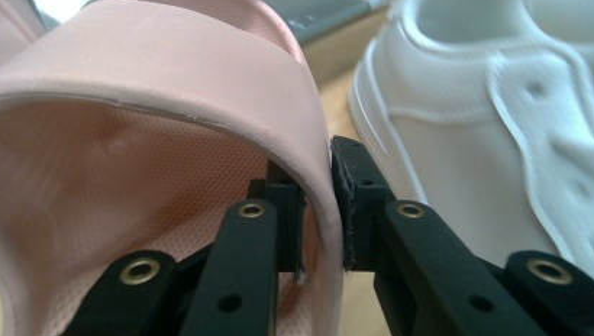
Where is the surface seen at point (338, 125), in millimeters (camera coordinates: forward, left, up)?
(207, -27, 28)

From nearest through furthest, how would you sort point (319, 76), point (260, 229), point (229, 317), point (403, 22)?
point (229, 317) → point (260, 229) → point (403, 22) → point (319, 76)

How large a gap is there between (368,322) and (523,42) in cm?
12.6

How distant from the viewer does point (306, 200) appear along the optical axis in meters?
0.086

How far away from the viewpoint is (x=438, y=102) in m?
0.126

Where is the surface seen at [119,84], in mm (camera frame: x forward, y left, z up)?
(66, 38, 18)

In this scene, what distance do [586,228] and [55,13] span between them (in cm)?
31.8

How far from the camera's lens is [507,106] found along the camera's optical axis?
0.099m

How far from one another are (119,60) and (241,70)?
3.0cm

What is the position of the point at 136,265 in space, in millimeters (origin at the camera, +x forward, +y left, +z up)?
(61, 31, -19)

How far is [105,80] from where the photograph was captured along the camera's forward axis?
0.066m

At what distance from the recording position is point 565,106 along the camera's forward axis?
0.296ft

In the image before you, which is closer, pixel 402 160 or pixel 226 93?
pixel 226 93

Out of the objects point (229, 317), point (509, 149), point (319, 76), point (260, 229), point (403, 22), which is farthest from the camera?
point (319, 76)

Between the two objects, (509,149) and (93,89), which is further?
(509,149)

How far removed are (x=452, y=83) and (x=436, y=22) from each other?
6.0cm

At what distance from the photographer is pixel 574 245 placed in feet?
0.294

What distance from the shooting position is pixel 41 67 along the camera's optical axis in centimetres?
6.8

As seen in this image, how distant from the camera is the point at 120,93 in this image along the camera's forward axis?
0.215 feet

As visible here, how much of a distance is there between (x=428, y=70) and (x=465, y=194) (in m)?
0.053

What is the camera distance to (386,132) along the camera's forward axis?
6.68 inches

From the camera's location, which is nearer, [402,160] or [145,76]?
[145,76]
